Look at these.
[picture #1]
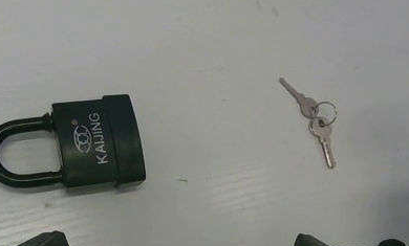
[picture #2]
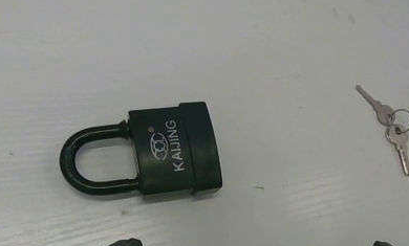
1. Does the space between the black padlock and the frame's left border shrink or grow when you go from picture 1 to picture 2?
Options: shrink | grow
grow
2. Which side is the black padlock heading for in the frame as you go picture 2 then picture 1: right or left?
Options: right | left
left
